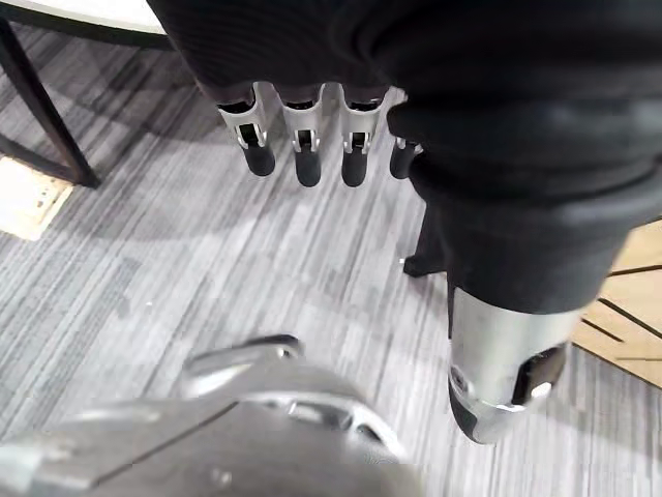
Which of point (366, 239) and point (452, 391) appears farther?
point (366, 239)

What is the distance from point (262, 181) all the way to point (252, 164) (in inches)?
20.74

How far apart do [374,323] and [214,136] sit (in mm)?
517

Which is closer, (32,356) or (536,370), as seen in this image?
(536,370)

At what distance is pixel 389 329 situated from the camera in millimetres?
693

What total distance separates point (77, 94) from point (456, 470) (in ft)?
3.426

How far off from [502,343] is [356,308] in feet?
1.967

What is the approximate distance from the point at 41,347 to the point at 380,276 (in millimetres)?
604

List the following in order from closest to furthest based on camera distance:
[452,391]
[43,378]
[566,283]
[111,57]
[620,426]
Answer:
[566,283]
[452,391]
[43,378]
[111,57]
[620,426]

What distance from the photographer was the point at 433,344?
730 mm

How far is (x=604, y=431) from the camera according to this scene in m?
0.881

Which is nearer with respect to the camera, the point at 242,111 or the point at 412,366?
the point at 242,111

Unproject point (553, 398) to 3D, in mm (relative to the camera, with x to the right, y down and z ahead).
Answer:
(572, 374, 834)

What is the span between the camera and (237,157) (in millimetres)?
649

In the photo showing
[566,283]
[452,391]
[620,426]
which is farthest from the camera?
[620,426]

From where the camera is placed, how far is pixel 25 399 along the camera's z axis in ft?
1.477

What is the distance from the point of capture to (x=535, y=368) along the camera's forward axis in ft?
0.279

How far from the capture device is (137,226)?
0.550 meters

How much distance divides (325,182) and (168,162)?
12.50 inches

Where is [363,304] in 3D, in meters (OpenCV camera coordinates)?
(0.053, 0.104, 0.685)

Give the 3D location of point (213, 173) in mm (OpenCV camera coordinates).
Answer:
(-251, -167, 623)

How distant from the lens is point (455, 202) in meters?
0.067

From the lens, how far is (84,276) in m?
0.512
